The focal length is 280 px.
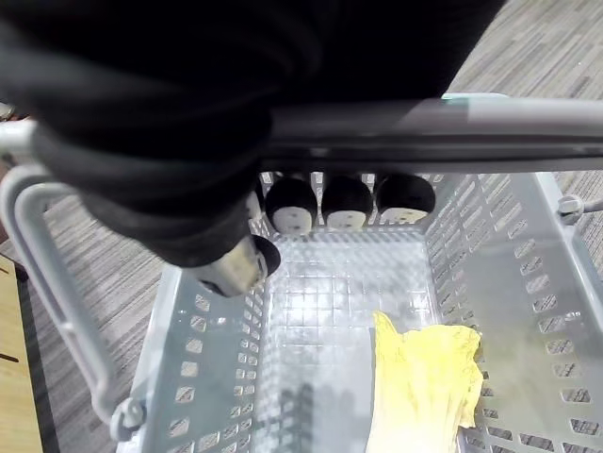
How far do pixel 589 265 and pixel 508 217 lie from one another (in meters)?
0.070

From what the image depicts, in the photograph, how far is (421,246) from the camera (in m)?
0.389

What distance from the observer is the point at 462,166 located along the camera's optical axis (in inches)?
3.50

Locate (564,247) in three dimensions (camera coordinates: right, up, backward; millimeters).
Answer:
(169, -7, -177)

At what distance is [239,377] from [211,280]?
0.688 feet

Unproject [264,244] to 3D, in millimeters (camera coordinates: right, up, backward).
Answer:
(-12, -3, -115)

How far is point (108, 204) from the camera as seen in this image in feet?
0.197

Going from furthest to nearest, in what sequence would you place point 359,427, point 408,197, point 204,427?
point 359,427 → point 204,427 → point 408,197

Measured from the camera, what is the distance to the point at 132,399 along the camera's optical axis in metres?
0.143

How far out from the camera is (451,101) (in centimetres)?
7.7

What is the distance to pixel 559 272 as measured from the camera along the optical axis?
7.17 inches

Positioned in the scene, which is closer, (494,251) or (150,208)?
(150,208)

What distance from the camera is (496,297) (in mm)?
242

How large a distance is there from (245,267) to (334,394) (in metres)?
0.281

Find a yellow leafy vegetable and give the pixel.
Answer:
(424, 378)

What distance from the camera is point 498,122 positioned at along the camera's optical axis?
0.075 meters

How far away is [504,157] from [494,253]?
0.668 ft

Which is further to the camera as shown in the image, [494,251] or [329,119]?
[494,251]
